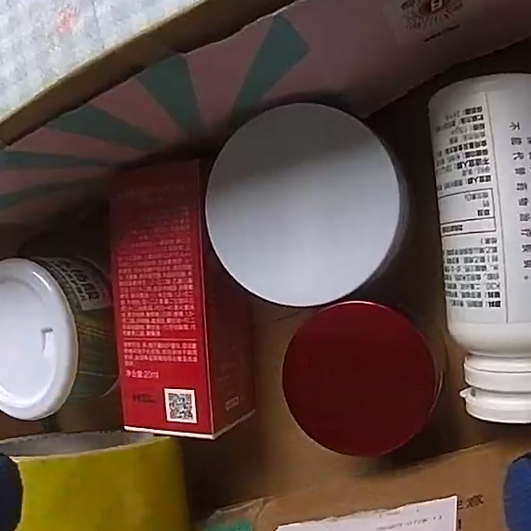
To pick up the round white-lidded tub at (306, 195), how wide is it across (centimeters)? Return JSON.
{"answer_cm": 6.7}

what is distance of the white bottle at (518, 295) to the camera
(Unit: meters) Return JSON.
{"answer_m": 0.150}

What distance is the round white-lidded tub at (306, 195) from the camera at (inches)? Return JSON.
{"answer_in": 7.2}

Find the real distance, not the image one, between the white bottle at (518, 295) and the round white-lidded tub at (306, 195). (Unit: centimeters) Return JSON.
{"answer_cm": 7.4}

